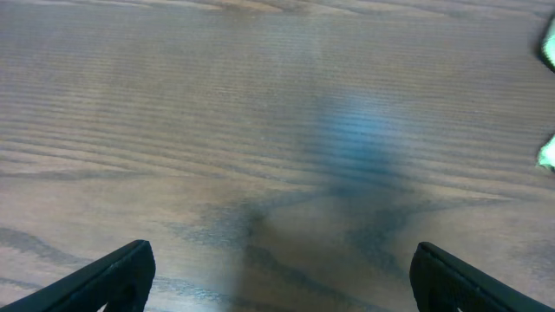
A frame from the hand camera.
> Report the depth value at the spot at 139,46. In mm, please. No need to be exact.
266 millimeters
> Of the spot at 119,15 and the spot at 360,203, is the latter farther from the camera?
nope
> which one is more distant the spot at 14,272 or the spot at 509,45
the spot at 509,45
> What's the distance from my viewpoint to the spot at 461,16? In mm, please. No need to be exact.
268 millimeters
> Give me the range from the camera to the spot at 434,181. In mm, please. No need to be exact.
196 millimeters
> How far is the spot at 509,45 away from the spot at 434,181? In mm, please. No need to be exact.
160 millimeters
